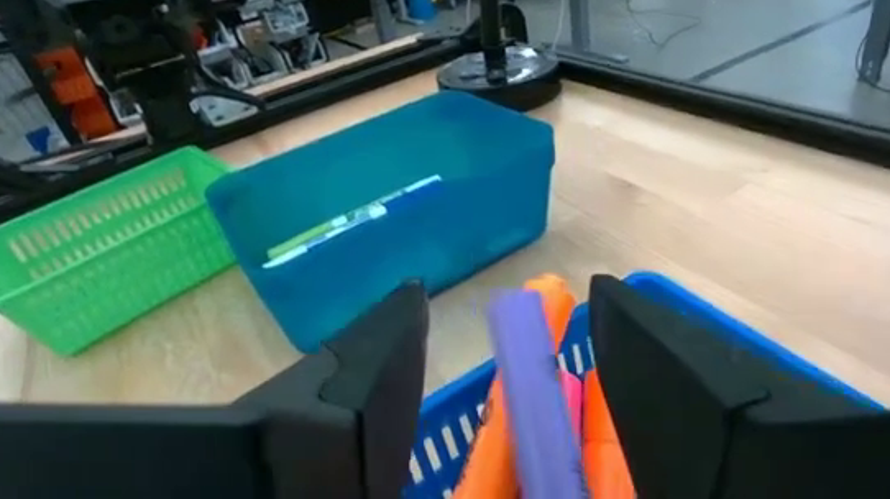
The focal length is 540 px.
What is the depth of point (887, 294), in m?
0.247
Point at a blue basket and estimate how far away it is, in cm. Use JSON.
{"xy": [452, 137], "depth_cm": 38.7}
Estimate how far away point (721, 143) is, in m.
0.389
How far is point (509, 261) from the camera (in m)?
0.316
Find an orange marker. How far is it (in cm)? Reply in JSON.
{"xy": [488, 447], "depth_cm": 15.4}
